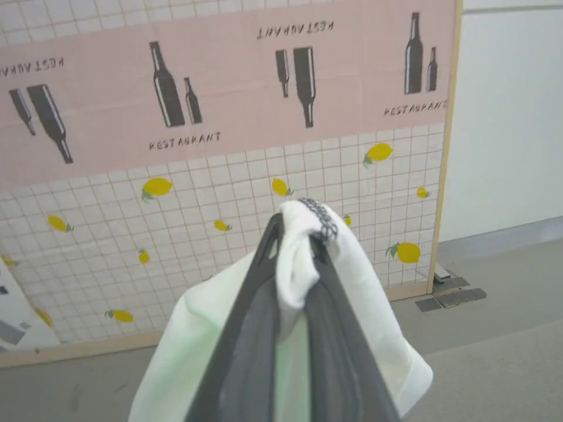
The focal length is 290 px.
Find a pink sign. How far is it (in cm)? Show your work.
Location: (149, 94)
Endpoints: (176, 21), (198, 156)
Span in the image = √((198 − 176)² + (156 − 21)²) = 137 px
Physical span ≈ 29.2 cm
Distance = focal length × physical span / span in the image = 290 × 29.2 / 137 = 61.8 cm
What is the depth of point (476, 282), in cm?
102.5
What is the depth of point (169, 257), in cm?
82.8
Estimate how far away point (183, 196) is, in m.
0.757
